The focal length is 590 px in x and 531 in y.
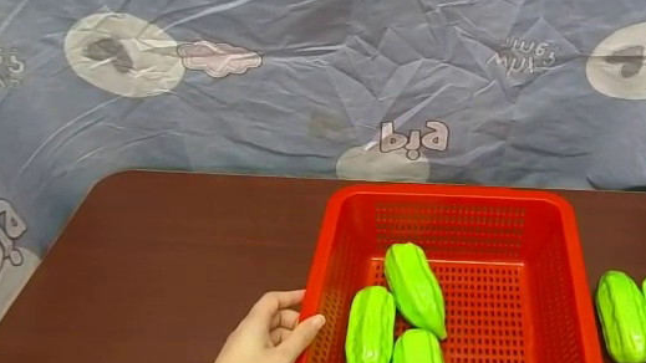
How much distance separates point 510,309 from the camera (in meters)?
0.645

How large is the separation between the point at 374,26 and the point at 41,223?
1.605ft

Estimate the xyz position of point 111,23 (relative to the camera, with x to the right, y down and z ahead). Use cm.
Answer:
(-23.5, -20.0, 71.8)

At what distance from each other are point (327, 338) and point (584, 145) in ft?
1.569

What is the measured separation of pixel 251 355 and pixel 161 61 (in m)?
0.431

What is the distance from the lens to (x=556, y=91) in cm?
72.5

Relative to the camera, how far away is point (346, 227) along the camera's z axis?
26.03 inches

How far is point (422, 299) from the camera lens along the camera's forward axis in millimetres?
618

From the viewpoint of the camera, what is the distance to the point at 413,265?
2.145 ft

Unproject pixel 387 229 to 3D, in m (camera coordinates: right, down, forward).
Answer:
(0.075, 0.063, 0.693)

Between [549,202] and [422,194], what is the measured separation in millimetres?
145

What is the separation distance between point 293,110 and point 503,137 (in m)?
0.294

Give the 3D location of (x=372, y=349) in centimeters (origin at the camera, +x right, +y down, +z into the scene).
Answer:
(4.9, 18.0, 58.7)

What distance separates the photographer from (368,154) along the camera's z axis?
0.848m

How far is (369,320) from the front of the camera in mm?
609

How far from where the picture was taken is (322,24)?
2.206 feet

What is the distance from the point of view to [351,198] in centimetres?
66.8
